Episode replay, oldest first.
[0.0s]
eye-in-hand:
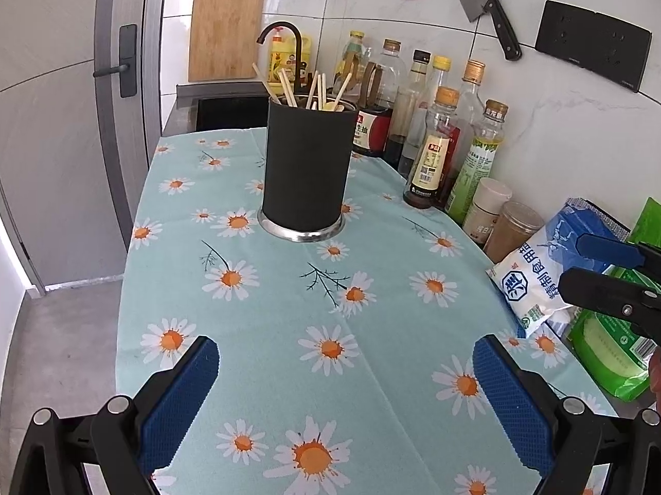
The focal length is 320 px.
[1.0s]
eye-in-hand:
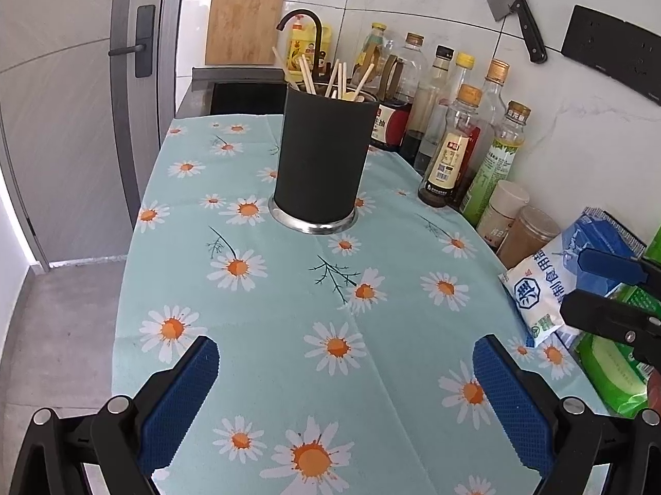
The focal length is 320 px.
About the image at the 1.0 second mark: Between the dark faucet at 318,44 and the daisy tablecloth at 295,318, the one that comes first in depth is the daisy tablecloth.
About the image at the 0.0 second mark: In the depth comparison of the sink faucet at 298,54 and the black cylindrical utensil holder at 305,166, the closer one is the black cylindrical utensil holder.
